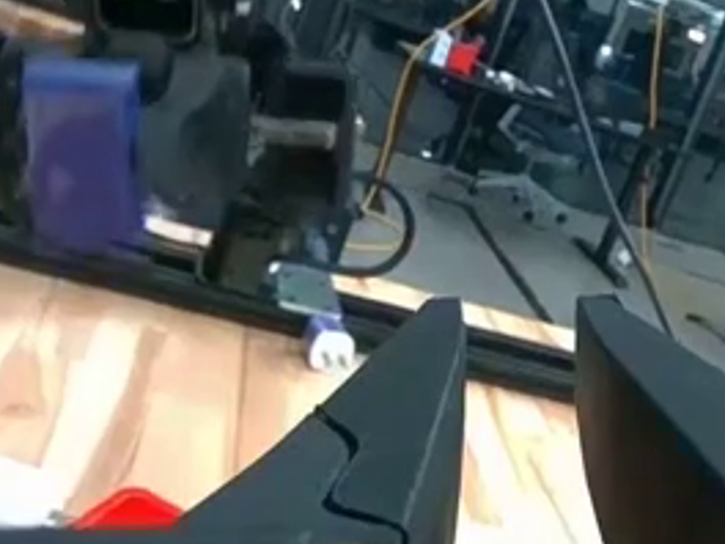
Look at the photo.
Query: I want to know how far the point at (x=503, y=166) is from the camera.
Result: About 4508 mm.
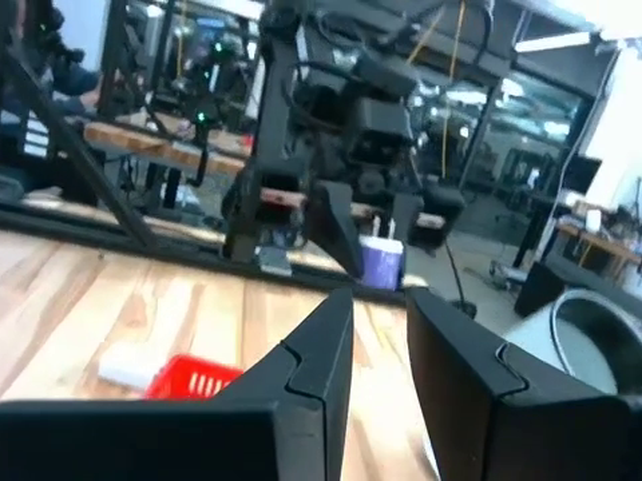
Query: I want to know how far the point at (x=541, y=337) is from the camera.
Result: About 327 mm.
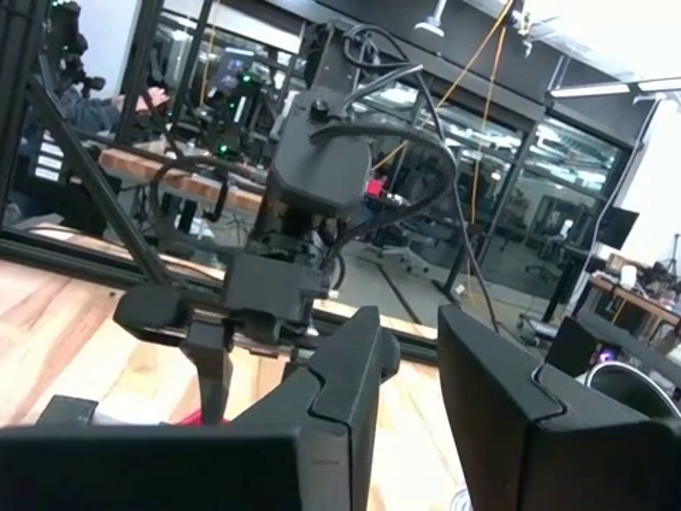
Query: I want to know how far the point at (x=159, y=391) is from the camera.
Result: About 473 mm.
